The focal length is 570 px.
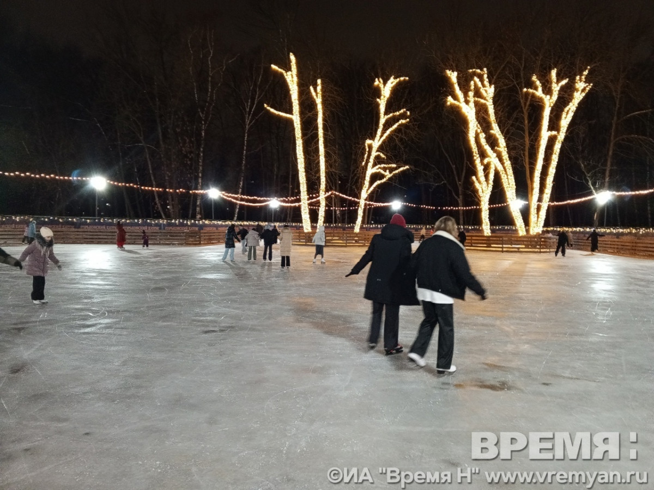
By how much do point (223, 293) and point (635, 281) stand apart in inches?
399

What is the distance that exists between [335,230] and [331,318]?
96.8ft

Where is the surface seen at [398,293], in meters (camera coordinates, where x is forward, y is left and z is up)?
(5.57, -0.71, -0.48)

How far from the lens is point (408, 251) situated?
5.55 m

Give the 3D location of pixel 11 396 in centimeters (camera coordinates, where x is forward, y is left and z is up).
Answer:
(434, 241, -116)

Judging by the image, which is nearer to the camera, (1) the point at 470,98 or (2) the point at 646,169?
(1) the point at 470,98

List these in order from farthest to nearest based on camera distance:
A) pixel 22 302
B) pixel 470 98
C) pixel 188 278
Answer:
pixel 470 98 > pixel 188 278 > pixel 22 302

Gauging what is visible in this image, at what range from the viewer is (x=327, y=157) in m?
32.7

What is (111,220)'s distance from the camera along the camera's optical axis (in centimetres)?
3316

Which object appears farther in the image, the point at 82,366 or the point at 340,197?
the point at 340,197

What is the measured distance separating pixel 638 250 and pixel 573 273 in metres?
11.4

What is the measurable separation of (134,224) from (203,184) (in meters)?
14.8

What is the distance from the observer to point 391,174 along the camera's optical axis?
31.2 meters

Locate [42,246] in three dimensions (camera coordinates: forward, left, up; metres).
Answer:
(9.03, 4.53, -0.02)

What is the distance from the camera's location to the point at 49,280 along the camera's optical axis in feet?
41.7

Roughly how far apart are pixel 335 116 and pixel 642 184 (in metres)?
22.4

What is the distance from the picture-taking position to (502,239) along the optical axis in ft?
98.7

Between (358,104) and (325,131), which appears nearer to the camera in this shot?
(325,131)

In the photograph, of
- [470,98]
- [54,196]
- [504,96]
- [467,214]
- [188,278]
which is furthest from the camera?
[467,214]

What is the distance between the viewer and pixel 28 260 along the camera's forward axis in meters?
9.11

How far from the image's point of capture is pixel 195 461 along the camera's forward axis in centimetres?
319

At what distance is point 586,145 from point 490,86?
17.9m

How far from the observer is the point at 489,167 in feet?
100.0
